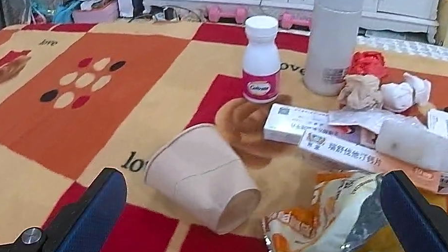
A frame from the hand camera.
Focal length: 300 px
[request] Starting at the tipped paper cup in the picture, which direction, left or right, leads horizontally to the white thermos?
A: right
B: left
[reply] A
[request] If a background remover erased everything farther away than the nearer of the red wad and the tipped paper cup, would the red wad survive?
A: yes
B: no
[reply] B
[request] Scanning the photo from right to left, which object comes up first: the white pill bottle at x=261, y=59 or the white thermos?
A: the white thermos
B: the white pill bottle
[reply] A
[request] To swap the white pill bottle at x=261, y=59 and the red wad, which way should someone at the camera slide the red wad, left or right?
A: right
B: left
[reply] B
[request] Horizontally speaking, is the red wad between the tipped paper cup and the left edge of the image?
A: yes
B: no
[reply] B
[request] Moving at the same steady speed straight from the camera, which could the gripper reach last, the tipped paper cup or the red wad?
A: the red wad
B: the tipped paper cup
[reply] A
